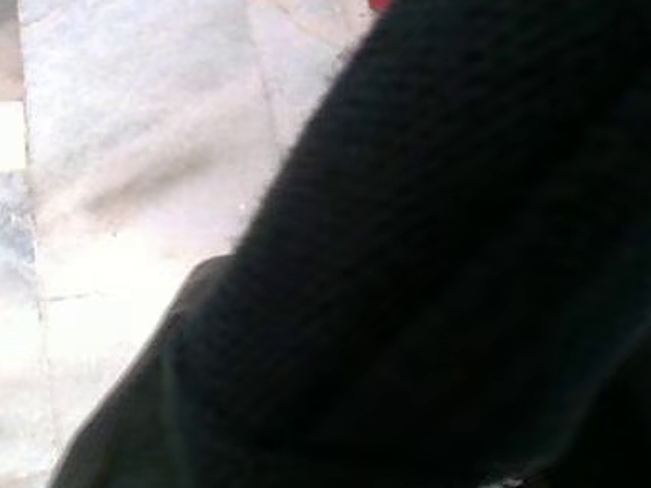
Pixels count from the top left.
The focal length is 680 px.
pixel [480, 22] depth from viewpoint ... 5 centimeters.
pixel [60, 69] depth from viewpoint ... 92 centimeters.
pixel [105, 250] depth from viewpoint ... 80 centimeters.
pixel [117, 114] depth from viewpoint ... 89 centimeters.
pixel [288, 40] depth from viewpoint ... 94 centimeters.
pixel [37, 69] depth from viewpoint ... 92 centimeters.
